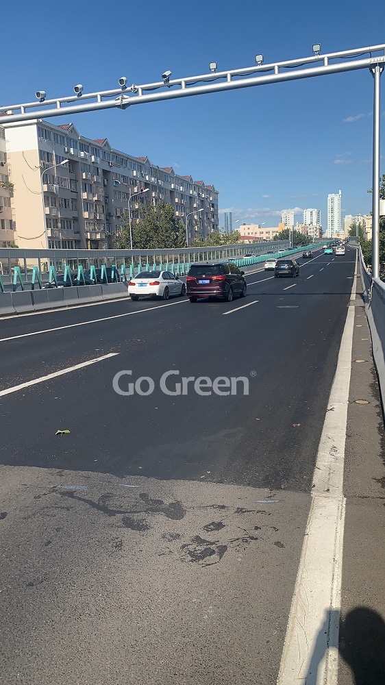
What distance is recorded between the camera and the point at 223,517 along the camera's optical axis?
13.5ft

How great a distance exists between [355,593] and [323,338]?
9.93 meters

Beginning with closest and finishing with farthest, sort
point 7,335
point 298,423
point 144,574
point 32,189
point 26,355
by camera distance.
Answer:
point 144,574, point 298,423, point 26,355, point 7,335, point 32,189

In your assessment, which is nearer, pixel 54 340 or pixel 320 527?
pixel 320 527

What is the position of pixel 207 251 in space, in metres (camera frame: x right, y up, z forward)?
(1.87, 11.58, 70.38)

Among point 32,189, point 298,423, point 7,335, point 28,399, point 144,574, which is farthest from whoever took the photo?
point 32,189

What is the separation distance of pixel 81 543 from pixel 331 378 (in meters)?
5.79

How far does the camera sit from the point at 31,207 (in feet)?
220

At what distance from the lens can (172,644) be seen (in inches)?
109

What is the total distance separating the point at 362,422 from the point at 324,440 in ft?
2.72

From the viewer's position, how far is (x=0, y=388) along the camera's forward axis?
27.0 ft

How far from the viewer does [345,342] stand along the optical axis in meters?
12.0

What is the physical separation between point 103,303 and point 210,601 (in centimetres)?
2356

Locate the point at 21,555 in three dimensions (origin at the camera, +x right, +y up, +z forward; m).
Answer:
(-1.11, -1.39, 3.61)

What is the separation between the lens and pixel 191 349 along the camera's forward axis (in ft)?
37.8

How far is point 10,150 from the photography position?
6631cm

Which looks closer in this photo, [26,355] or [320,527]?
[320,527]

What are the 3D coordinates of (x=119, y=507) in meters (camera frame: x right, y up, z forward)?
(-0.57, -1.28, 4.32)

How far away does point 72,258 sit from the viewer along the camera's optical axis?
3394 cm

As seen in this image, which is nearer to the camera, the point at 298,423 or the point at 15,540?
the point at 15,540

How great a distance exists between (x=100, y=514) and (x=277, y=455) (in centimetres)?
196

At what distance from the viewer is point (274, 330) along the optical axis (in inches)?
563

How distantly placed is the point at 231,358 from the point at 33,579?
735 cm
